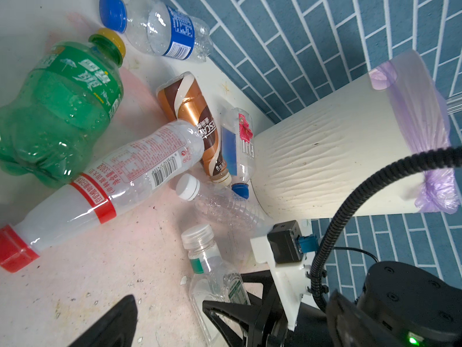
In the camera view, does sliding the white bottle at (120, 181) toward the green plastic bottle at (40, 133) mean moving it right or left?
left

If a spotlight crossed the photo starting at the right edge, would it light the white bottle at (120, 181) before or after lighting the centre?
after

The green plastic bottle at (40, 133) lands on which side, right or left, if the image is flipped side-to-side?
right

